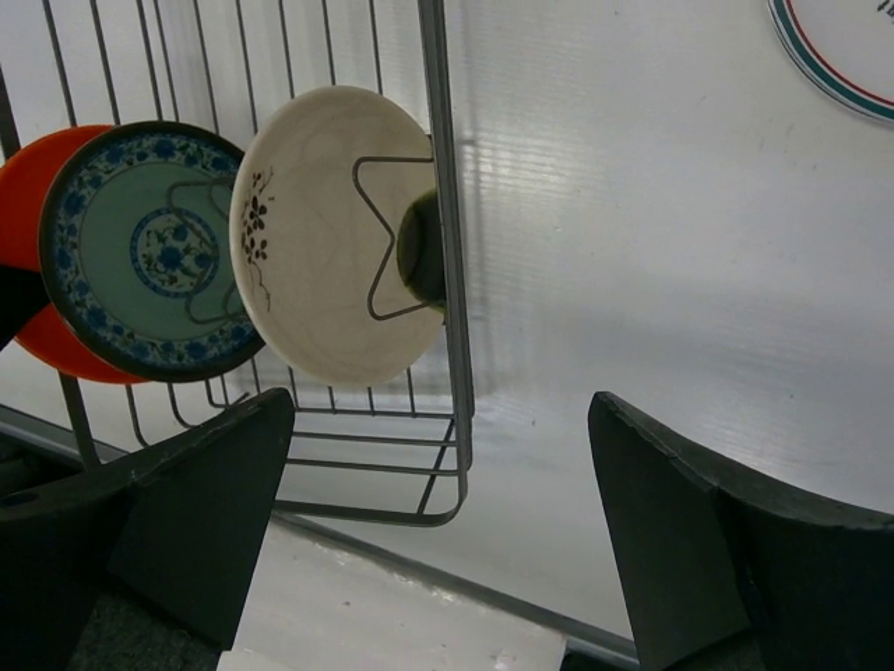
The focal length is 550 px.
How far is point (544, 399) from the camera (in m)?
0.35
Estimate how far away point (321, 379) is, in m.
0.27
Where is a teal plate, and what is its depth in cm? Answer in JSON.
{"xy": [134, 255], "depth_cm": 28.8}
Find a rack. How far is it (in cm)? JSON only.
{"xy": [398, 432], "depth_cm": 38.8}
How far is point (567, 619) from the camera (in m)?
0.38
